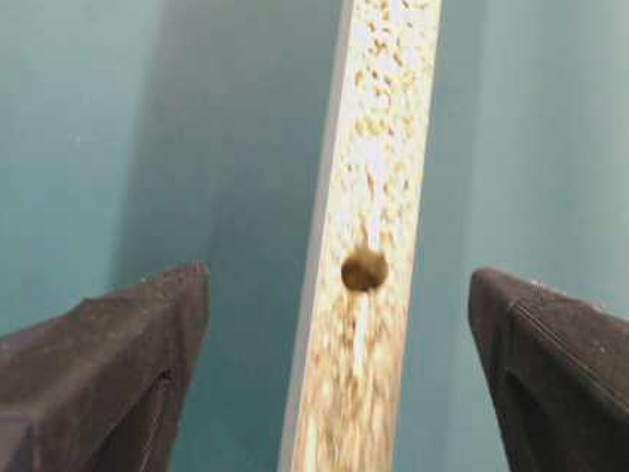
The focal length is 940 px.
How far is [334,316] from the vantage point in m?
0.15

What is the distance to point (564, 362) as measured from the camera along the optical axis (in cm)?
11.6

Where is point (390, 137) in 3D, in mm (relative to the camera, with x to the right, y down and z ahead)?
(13, -17, 161)

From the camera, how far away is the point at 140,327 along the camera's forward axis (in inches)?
4.92

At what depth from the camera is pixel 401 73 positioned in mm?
164

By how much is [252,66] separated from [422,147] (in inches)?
2.67

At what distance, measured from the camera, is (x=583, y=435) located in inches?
4.35

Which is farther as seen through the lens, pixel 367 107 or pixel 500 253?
pixel 500 253

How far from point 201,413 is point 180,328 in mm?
56

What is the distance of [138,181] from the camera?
207mm

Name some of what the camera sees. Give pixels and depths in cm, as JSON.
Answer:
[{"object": "wooden board", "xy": [373, 201], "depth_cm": 15.8}]

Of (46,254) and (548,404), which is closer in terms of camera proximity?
(548,404)

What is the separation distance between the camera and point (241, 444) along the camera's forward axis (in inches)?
7.67

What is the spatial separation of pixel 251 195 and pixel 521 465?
95 mm

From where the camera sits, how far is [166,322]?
13.7 centimetres

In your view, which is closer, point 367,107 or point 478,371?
point 367,107

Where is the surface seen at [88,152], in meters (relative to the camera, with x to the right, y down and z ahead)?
(-0.050, -0.018, 0.207)

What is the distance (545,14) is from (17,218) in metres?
0.13
